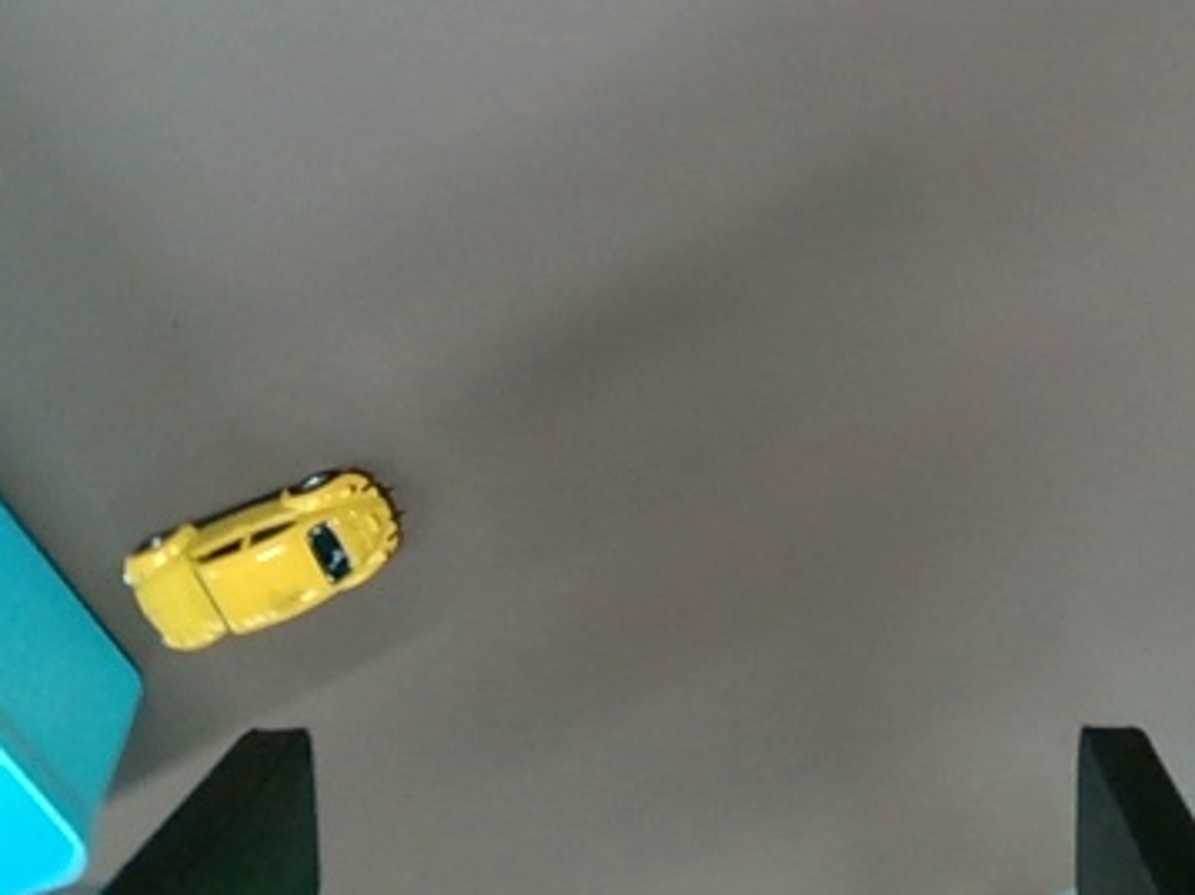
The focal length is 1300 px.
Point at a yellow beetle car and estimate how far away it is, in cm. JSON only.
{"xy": [262, 562], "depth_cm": 50.0}
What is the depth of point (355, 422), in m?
0.53
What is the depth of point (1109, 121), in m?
0.54
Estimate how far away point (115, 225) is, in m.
0.49
